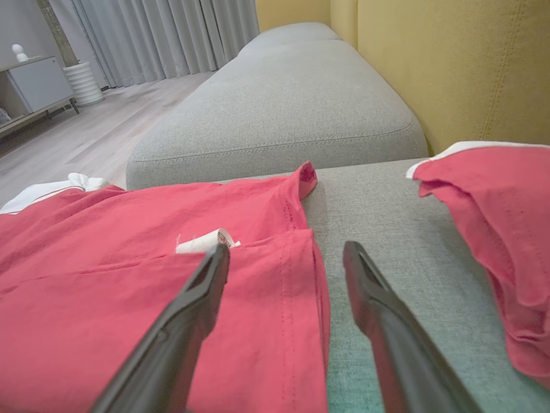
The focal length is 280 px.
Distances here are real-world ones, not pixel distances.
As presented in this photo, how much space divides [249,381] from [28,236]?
0.809 ft

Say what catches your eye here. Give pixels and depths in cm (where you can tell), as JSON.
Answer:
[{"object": "garment", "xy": [86, 269], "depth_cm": 16.9}, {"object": "white label", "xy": [205, 241]}]

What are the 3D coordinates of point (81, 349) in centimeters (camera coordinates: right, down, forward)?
(-9.0, 6.6, 12.6)

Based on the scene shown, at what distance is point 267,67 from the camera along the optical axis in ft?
2.738

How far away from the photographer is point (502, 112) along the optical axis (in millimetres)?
351

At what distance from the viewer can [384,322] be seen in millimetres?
70

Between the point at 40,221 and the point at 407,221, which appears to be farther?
the point at 40,221

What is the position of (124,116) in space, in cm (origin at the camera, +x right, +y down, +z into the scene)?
(-115.6, -69.0, 224.0)

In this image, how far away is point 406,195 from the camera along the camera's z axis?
22.5cm

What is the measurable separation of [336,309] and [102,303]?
127 mm

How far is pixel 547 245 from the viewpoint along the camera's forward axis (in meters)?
0.110

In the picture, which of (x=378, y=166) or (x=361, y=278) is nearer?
(x=361, y=278)

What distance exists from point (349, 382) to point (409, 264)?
8.0 cm

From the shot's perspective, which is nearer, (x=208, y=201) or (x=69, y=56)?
(x=208, y=201)

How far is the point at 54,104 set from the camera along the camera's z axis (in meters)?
2.342

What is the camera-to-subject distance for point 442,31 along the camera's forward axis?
0.433 meters

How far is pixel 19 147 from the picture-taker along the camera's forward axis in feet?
6.623

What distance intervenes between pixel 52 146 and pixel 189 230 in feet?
7.284
